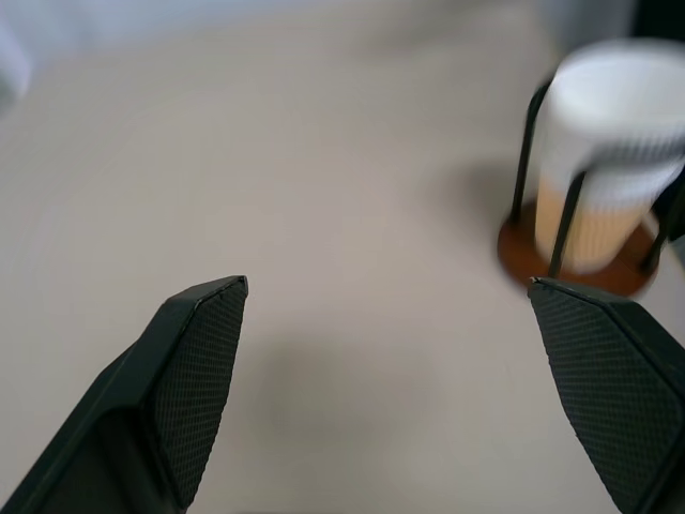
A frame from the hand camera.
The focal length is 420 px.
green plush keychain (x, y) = not in this picture
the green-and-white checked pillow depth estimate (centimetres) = can't see any green-and-white checked pillow
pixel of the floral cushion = floral cushion not found
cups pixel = [606, 177]
